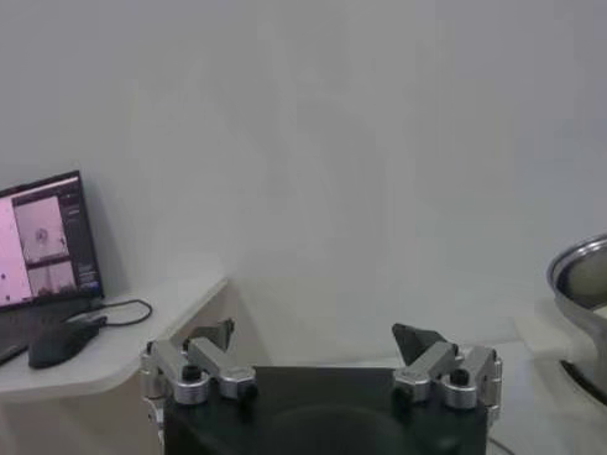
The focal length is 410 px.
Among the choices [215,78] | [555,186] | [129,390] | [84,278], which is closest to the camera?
[555,186]

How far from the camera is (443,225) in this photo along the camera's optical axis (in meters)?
0.685

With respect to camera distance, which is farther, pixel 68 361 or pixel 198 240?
pixel 198 240

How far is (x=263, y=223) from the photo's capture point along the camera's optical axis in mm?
747

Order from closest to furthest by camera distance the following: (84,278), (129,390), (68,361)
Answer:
(68,361) → (84,278) → (129,390)

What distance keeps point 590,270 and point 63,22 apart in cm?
94.1

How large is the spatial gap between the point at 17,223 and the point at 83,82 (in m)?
0.317

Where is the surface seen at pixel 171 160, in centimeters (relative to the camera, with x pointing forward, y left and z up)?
(76.6, 25.0, 12.7)

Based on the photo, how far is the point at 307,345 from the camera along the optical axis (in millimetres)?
764

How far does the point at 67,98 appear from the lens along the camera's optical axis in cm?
79.2

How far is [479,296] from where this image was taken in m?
0.691

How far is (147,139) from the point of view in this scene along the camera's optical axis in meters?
0.770

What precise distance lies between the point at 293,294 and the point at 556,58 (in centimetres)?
56.5

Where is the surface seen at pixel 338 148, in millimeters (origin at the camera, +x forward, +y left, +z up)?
(701, -59, 134)

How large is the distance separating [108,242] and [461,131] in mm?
696

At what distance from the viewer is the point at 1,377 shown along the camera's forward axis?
1.668ft

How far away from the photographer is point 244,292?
2.538 feet

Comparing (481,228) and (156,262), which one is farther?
(156,262)

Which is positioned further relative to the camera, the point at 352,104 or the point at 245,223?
the point at 245,223

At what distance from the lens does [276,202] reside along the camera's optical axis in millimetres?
737

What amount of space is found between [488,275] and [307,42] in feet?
1.617

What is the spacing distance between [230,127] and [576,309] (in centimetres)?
59.1

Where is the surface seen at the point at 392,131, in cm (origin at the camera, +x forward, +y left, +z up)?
(67.9, -14.7, 15.8)
